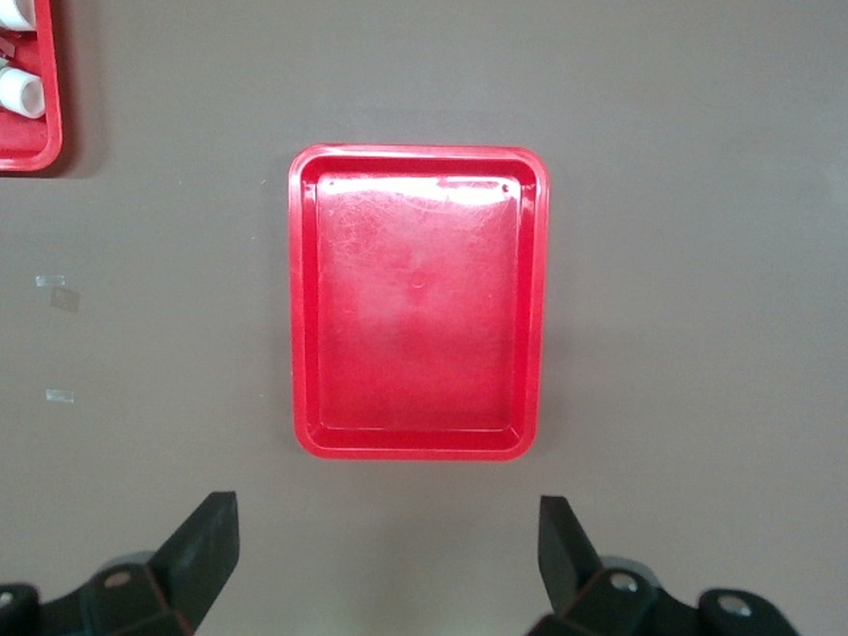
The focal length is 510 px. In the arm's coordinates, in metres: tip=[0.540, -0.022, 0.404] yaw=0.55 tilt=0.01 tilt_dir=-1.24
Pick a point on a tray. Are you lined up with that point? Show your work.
Tray: pixel (419, 241)
Spot straight below the gripper: (414, 327)
Gap right in the image ≈ 0.007 m
Gap up in the image ≈ 0.093 m
Image right, in the arm's axes = (cos(yaw), sin(yaw)) = (cos(0.55), sin(0.55)) = (0.853, 0.523)
Image up, in the arm's axes = (-sin(yaw), cos(yaw)) = (-0.523, 0.853)
Move = gap right * image right + gap up * image up = 0.007 * (0.853, 0.523) + 0.093 * (-0.523, 0.853) = (-0.043, 0.083) m
New position = tip + move = (0.540, -0.022) + (-0.043, 0.083) = (0.497, 0.061) m
Distance to move = sqrt((-0.043)^2 + 0.083^2) = 0.093 m
Lined up (within 0.02 m)? 0.093 >= 0.02, so no
